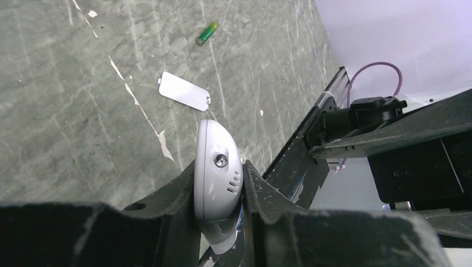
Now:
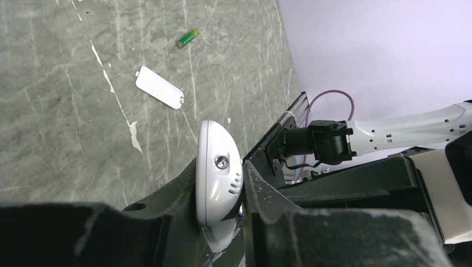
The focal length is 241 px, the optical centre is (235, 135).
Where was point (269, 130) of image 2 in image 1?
[307, 115]
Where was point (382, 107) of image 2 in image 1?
[439, 72]
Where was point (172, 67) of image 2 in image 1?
[194, 67]
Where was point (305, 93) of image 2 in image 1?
[344, 68]
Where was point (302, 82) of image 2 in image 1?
[339, 57]
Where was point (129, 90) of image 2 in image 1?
[153, 100]
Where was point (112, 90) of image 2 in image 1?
[136, 103]
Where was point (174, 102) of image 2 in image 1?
[200, 104]
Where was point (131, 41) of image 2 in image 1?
[149, 48]
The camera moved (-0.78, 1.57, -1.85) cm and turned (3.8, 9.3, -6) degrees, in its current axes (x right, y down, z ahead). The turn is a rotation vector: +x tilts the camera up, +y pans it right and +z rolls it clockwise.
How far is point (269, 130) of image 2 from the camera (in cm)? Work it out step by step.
In image 1: (307, 115)
Lens distortion: small
Without the rotation = (307, 115) rotated by (-3.8, -9.3, 6) degrees = (267, 137)
Parallax in y = 137 - 130 = 7 px, too small to triangulate
Estimated depth ≈ 54.1 cm
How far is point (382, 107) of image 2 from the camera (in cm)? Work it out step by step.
In image 1: (439, 72)
Lens distortion: small
Without the rotation = (439, 72) rotated by (-3.8, -9.3, 6) degrees = (382, 112)
Parallax in y = 112 - 107 = 5 px, too small to triangulate
Estimated depth ≈ 69.0 cm
